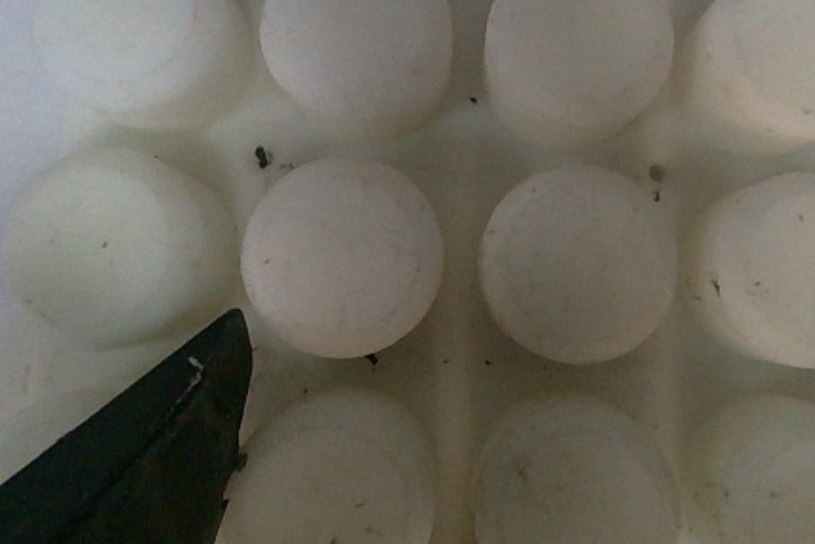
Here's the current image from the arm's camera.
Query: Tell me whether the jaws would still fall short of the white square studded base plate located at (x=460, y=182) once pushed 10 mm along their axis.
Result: Yes.
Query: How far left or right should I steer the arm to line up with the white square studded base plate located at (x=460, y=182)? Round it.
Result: Estimate: 1 cm left.
